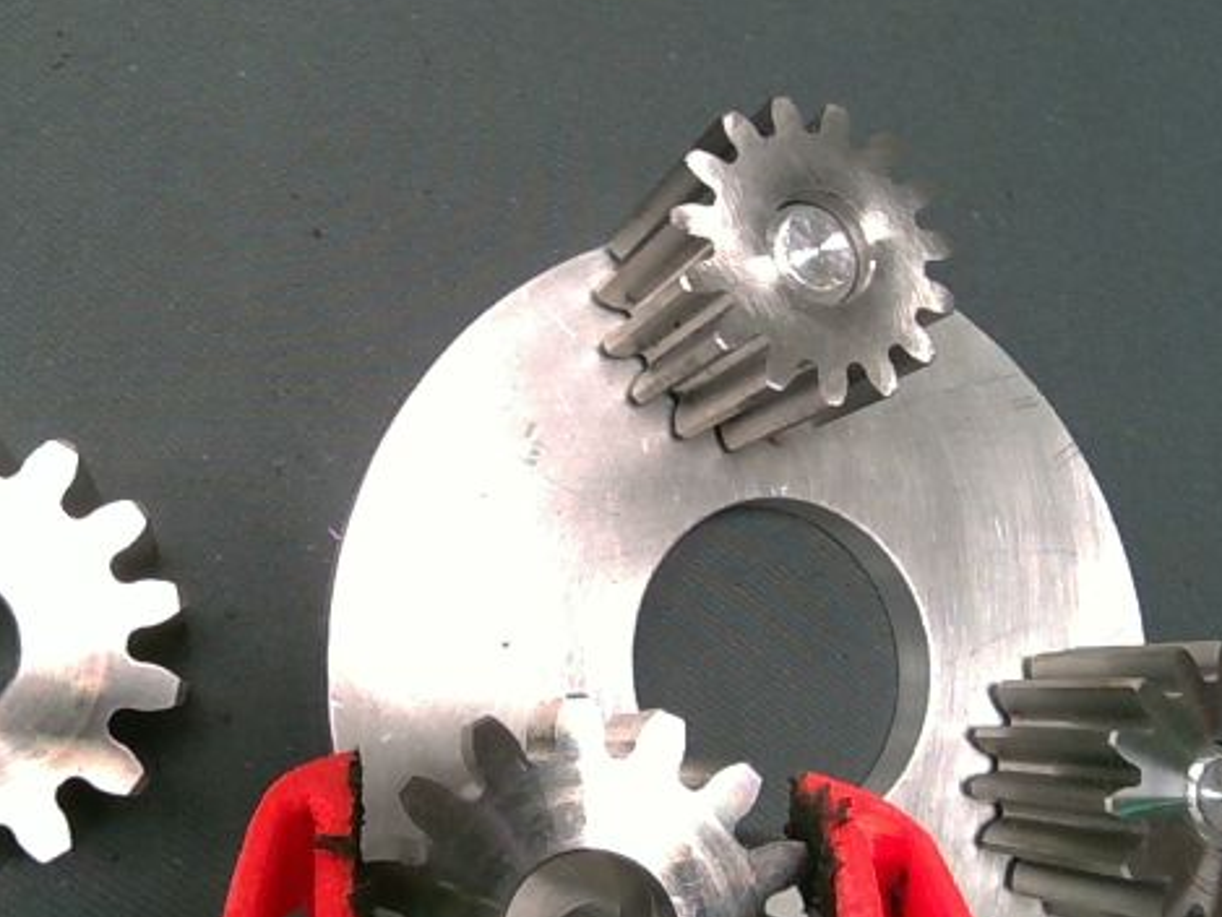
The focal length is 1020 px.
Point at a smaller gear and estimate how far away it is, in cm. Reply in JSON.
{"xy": [780, 300], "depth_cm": 13.2}
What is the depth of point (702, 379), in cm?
14.4
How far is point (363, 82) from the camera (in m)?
0.159
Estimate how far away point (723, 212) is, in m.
0.131
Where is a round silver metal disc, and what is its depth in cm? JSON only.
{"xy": [525, 501], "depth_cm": 14.6}
